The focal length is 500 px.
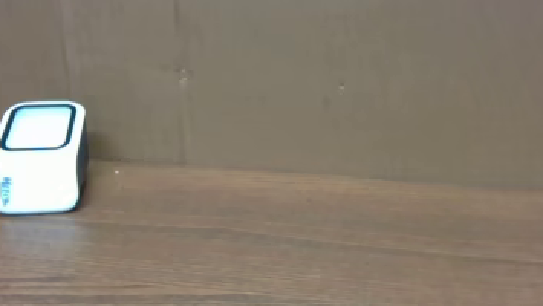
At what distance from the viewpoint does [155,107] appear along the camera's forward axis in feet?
2.06

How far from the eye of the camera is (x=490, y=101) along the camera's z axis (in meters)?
0.58

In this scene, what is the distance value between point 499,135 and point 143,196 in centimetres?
42.5

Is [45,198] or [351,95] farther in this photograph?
[351,95]

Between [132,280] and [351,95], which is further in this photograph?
[351,95]

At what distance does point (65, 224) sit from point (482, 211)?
44.9 centimetres

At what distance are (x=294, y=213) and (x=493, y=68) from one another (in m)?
0.28

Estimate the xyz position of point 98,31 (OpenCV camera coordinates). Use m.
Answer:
(-0.207, -0.145, 0.601)

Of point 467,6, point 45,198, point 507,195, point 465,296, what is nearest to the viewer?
point 465,296

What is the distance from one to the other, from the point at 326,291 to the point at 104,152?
0.38m

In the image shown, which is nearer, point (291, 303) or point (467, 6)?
point (291, 303)

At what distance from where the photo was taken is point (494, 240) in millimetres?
495

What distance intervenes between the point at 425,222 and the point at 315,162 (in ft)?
0.54

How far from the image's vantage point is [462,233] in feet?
1.66

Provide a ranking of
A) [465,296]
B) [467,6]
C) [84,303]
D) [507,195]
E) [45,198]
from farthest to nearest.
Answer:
[507,195]
[467,6]
[45,198]
[465,296]
[84,303]

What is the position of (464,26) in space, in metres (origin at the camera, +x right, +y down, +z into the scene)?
(0.211, -0.138, 0.555)

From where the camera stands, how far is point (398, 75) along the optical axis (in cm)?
58.1

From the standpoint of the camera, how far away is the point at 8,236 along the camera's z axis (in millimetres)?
473

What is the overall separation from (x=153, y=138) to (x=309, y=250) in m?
0.28

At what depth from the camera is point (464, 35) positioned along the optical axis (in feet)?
1.83

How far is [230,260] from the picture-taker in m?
0.45

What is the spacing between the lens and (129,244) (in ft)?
1.53

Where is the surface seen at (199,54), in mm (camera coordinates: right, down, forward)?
(-86, -116, 598)
